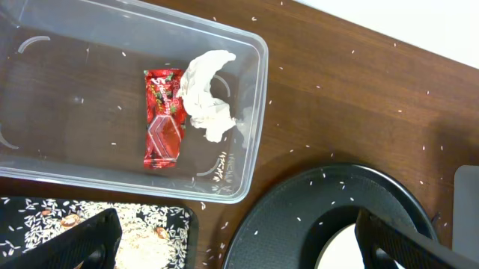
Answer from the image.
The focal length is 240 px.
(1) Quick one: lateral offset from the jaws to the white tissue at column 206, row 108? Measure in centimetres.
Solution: left: 4.4 cm
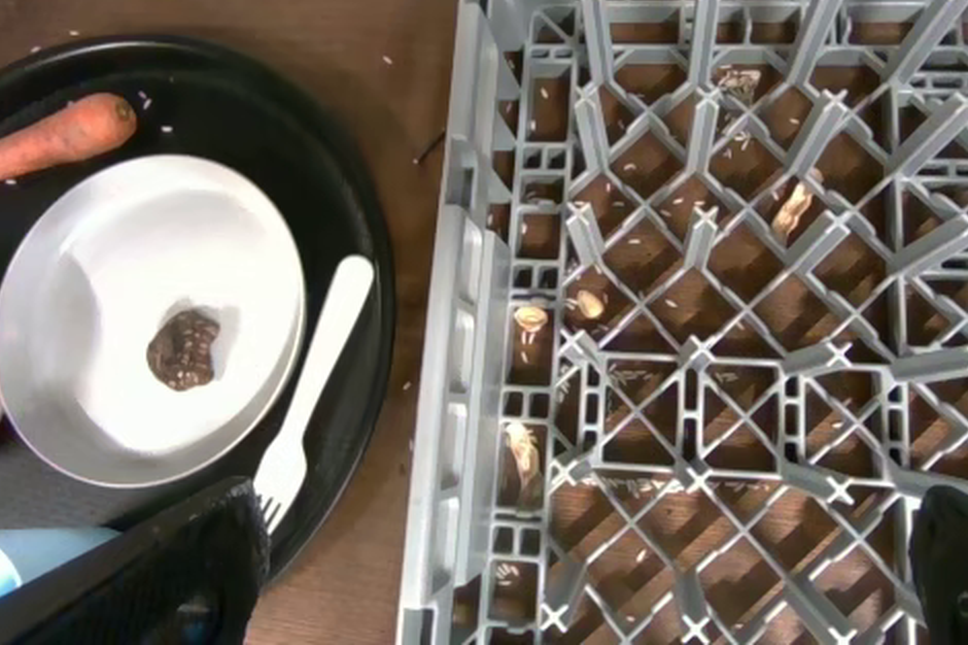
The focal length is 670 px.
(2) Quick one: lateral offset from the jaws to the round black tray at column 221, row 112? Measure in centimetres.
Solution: left: 22.5 cm
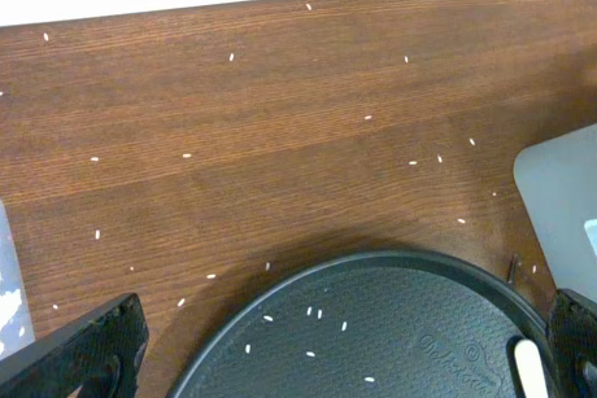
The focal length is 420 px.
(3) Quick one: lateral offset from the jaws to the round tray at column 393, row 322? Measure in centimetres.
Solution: right: 3.6 cm
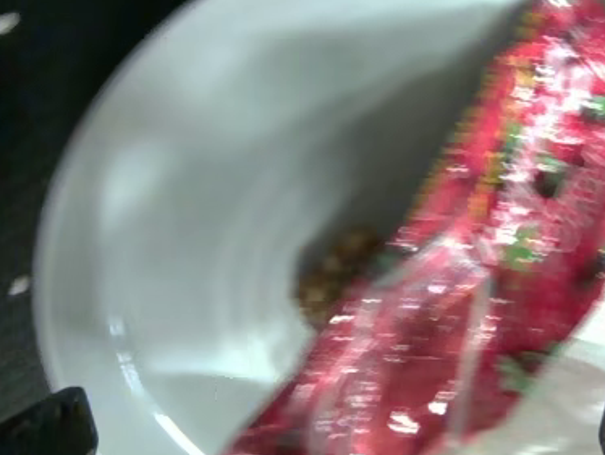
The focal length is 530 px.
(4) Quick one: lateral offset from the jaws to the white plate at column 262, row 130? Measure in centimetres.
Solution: left: 2.0 cm
